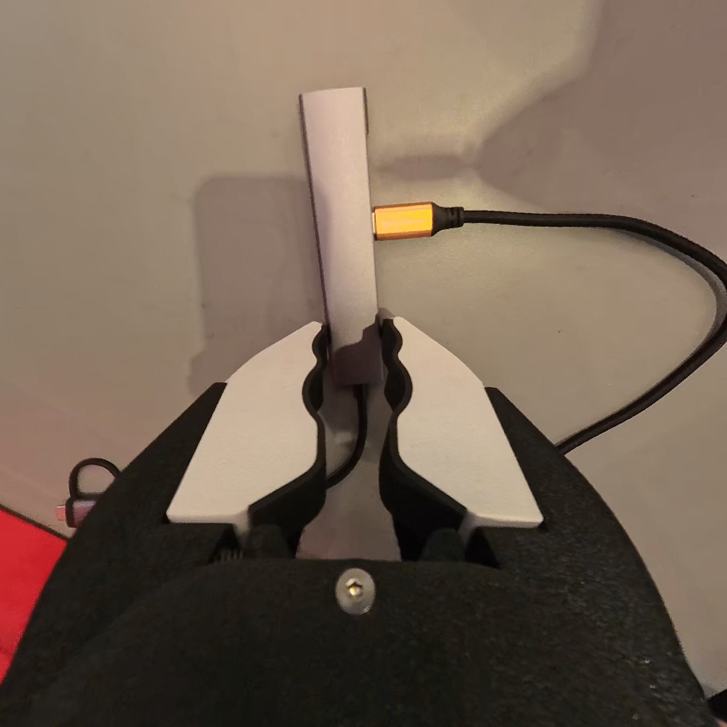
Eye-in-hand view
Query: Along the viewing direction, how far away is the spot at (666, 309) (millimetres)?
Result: 142 millimetres
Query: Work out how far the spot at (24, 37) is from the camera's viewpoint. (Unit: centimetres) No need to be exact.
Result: 11 centimetres
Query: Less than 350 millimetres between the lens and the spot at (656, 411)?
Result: yes
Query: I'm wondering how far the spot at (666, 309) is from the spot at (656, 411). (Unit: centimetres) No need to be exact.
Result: 5 centimetres
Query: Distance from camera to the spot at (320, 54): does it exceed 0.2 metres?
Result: no
